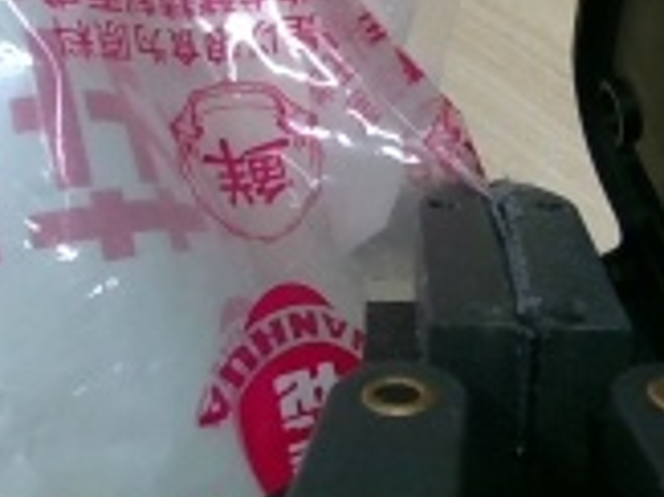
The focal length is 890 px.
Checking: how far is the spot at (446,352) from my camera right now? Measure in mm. About 81 mm.
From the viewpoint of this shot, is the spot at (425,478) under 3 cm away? nope
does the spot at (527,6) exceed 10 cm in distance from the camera yep
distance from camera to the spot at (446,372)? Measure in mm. Depth: 75 mm.
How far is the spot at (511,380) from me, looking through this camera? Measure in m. Its depth is about 0.081 m.
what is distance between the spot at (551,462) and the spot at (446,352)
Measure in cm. About 1.4 cm.
